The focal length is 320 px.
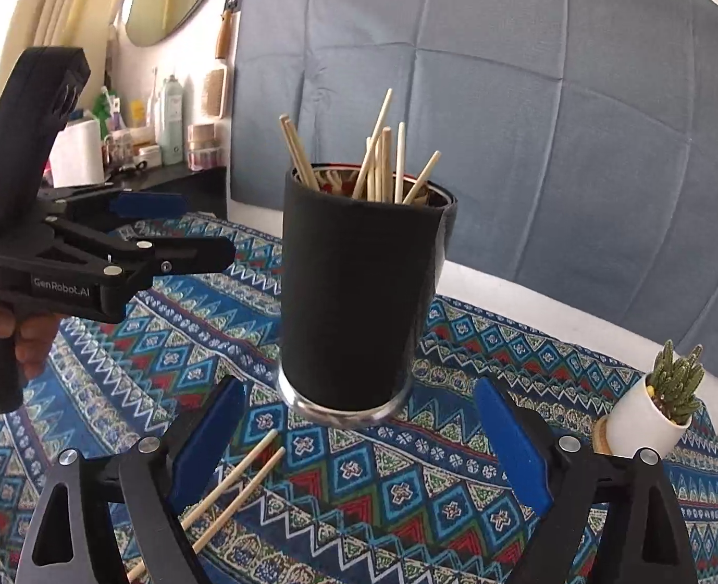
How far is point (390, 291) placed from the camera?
0.173 metres

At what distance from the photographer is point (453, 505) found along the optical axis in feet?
0.573

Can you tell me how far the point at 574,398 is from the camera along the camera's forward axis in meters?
0.259

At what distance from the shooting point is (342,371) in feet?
0.669

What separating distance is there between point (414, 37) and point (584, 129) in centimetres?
26.6

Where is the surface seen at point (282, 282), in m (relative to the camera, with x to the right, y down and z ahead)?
(-0.050, -0.006, 0.207)

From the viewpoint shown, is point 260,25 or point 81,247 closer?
point 81,247

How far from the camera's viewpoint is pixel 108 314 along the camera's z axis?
3.42 inches

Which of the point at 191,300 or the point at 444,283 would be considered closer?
the point at 191,300

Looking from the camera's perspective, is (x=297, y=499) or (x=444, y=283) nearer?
(x=297, y=499)

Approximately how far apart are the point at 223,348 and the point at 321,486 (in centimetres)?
15.2

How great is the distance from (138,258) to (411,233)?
0.124 meters

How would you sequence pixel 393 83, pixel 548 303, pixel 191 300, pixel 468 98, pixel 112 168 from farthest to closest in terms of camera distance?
pixel 112 168 > pixel 548 303 > pixel 393 83 > pixel 468 98 > pixel 191 300

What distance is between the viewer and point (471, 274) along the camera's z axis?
47.1cm

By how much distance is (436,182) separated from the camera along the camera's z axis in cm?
43.6

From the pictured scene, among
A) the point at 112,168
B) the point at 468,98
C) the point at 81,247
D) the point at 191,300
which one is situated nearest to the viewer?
the point at 81,247

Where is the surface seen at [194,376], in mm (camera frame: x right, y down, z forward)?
(-138, 71, 237)

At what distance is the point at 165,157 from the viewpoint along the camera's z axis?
62.2cm

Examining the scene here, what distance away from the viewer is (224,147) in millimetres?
594

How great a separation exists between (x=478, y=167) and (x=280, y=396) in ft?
1.229

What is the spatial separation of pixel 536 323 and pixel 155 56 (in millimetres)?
1082

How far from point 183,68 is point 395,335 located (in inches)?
31.38

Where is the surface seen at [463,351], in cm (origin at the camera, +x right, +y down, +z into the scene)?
(10.8, 6.2, 31.7)
